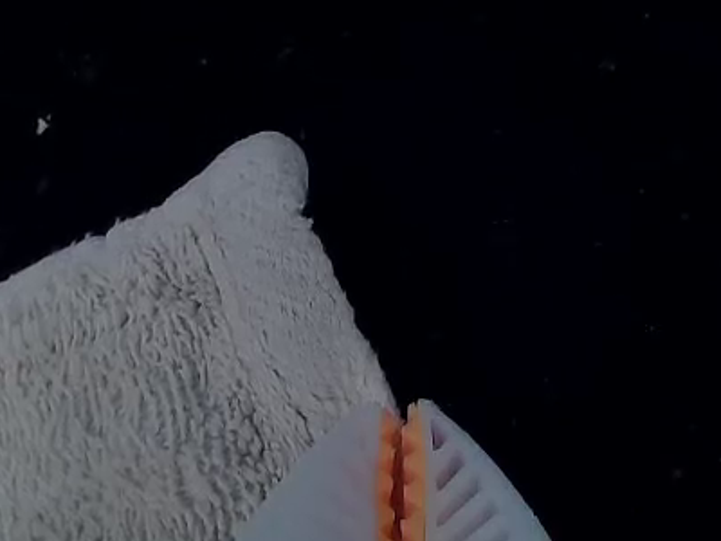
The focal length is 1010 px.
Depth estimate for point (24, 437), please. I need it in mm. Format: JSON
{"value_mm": 134}
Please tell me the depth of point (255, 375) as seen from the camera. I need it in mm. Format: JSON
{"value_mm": 123}
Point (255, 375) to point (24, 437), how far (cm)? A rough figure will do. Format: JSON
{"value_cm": 4}
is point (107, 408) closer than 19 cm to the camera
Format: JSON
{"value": true}
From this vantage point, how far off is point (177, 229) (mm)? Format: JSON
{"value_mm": 129}
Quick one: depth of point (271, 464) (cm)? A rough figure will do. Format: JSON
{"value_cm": 12}
